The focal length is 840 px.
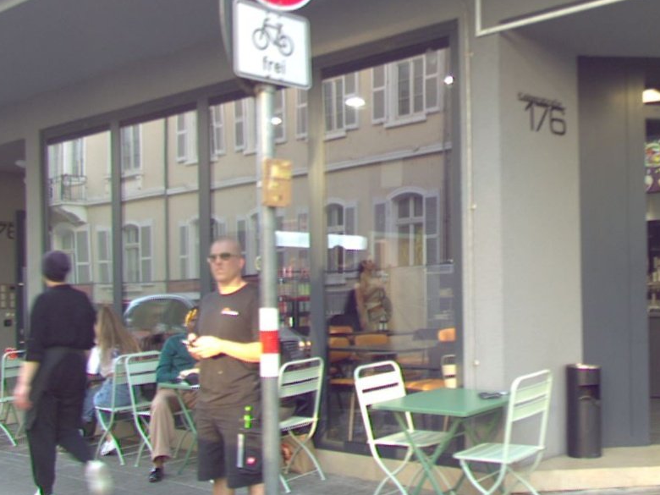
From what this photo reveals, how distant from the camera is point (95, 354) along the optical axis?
19.8 feet

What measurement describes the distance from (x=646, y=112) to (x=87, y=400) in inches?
172

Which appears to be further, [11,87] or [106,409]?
[11,87]

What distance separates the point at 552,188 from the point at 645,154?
0.84 m

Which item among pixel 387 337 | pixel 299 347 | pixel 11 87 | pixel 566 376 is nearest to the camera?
pixel 299 347

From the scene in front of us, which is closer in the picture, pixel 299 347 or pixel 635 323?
pixel 299 347

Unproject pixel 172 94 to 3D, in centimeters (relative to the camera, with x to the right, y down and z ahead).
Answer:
(-133, -129, 771)

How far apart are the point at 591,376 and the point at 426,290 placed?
290 inches

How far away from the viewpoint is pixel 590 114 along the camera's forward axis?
19.3 feet

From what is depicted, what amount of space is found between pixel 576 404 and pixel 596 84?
225 centimetres

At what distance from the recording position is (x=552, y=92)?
570 centimetres

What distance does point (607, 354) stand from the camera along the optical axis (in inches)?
229

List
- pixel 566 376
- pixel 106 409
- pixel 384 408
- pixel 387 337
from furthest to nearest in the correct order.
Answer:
pixel 387 337 → pixel 384 408 → pixel 106 409 → pixel 566 376

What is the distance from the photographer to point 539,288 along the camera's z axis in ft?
17.8

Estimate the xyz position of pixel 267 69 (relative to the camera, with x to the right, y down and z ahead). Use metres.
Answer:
(-0.24, -0.72, 3.62)

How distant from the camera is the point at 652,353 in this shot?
584cm

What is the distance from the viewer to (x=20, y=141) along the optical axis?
1011 centimetres

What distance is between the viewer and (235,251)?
4414 mm

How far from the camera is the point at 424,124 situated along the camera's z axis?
2100cm

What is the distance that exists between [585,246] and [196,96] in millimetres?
3606

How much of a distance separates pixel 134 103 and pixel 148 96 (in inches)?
9.7

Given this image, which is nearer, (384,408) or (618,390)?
(618,390)

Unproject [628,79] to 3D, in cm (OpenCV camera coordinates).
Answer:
(216, -118, 592)
